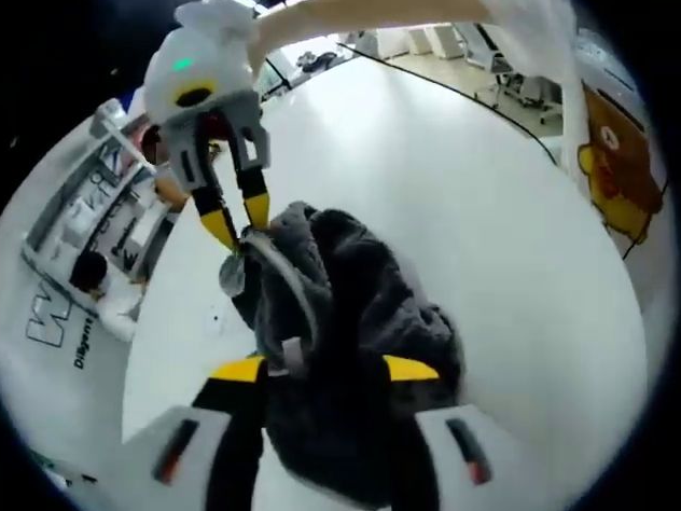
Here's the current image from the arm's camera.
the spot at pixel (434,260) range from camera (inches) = 9.0
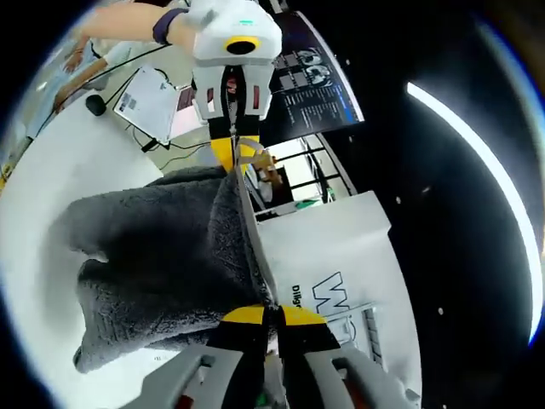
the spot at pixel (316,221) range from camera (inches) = 117.6
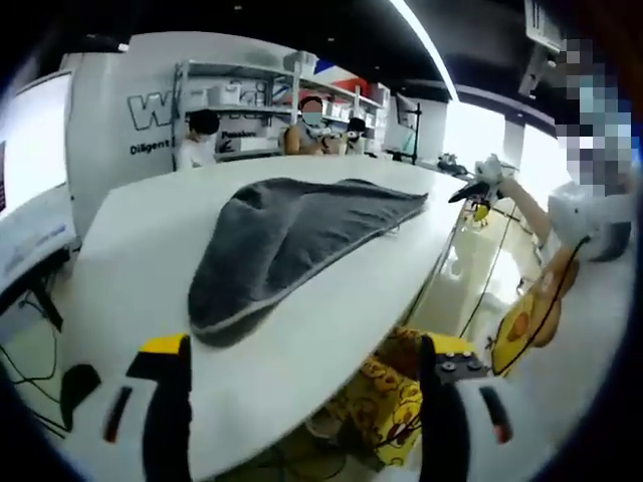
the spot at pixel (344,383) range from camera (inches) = 5.8
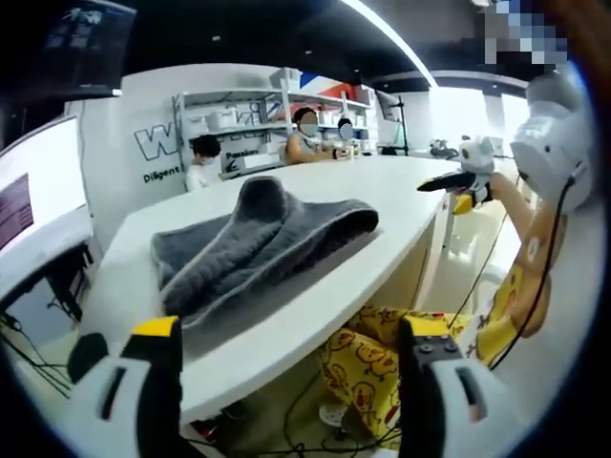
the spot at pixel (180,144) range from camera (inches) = 96.4
